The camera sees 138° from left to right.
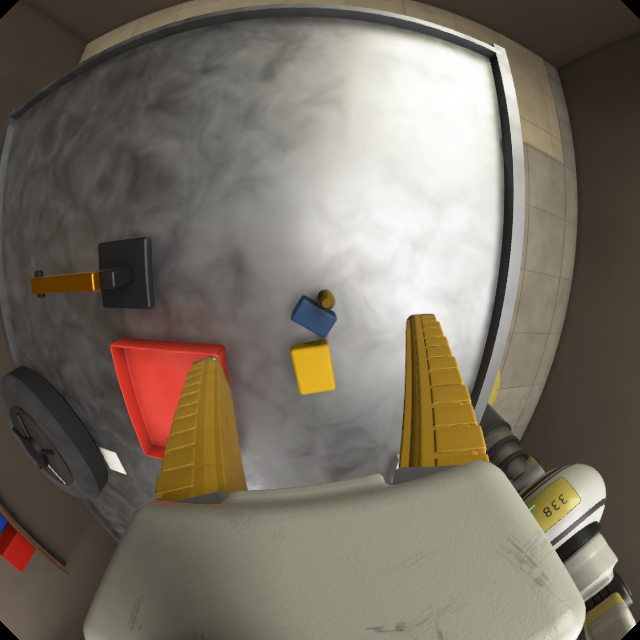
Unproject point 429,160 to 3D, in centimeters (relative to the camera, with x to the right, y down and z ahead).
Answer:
(11.6, -16.8, 22.8)

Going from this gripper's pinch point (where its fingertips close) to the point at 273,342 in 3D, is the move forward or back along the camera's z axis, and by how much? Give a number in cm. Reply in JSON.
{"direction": "forward", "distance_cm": 11.4}

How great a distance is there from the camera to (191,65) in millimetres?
180

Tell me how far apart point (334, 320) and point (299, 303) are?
3.7 cm

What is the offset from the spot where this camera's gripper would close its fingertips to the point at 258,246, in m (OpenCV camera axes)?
(-0.057, -0.096, 0.084)

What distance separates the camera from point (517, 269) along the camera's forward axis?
24.6 centimetres

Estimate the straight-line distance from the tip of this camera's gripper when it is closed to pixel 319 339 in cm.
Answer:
11.5

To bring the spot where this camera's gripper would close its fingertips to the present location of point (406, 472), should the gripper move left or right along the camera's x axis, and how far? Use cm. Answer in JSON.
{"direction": "right", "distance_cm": 2.4}

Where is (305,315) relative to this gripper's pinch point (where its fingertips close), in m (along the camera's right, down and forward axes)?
(-0.010, -0.027, 0.083)

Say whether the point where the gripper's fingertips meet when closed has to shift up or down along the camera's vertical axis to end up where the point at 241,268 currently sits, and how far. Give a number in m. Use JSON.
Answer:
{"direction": "up", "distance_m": 0.075}

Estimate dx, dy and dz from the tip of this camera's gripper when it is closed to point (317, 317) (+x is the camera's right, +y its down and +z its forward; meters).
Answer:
(0.001, -0.025, 0.084)

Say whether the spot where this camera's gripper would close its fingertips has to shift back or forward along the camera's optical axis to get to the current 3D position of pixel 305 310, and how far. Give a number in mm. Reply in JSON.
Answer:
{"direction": "forward", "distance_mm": 82}

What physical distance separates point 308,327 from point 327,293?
40 mm

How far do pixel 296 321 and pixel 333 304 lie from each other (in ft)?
0.134

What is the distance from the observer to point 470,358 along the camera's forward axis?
11.67 inches

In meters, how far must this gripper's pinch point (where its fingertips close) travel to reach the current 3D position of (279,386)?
0.147

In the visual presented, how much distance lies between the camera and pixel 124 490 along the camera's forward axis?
1.216 ft

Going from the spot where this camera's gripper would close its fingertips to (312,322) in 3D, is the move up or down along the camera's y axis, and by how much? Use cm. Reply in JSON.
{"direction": "up", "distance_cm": 2.1}

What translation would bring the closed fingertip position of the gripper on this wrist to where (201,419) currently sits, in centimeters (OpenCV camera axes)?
(-4.3, 1.7, -7.4)

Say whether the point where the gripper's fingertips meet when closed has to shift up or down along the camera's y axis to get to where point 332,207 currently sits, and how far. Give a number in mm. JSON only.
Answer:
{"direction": "up", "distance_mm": 133}
